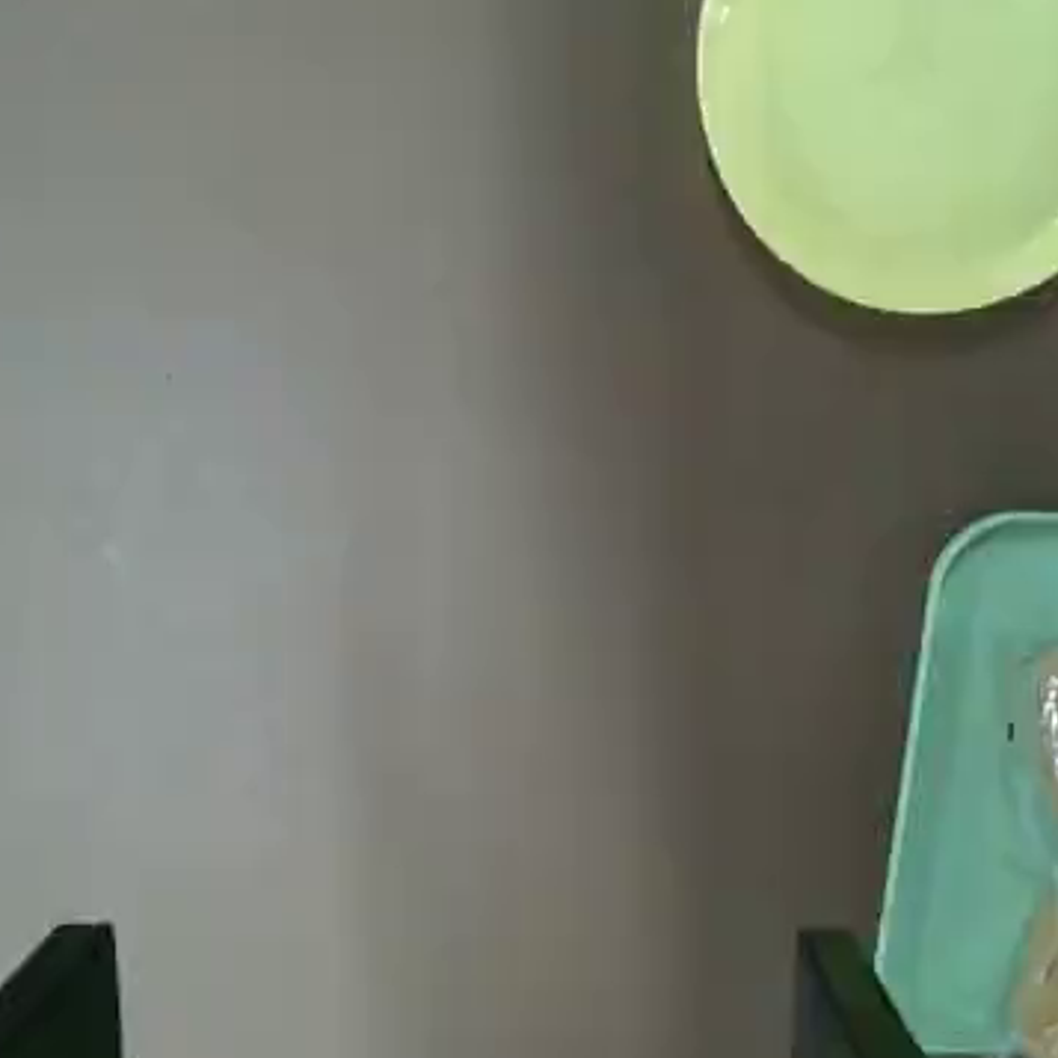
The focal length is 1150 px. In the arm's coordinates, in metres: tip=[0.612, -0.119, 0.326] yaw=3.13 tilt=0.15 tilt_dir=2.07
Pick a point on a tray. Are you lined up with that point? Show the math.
Tray: at (961, 736)
Spot straight below the gripper: (457, 493)
Error right in the picture ≈ 0.222 m
Error up in the picture ≈ -0.115 m
Picture right, in the arm's axes = (cos(yaw), sin(yaw)) = (cos(3.13), sin(3.13)) = (-1.000, 0.012)
Picture up, in the arm's axes = (-sin(yaw), cos(yaw)) = (-0.012, -1.000)
Move = error right × picture right + error up × picture up = 0.222 × (-1.000, 0.012) + (-0.115) × (-0.012, -1.000) = (-0.221, 0.118) m
Target = tip + move = (0.612, -0.119) + (-0.221, 0.118) = (0.391, -0.001) m
Distance to move = √((-0.221)² + 0.118²) = 0.251 m
Lined up (within 0.02 m)? 0.251 ≥ 0.02, so no
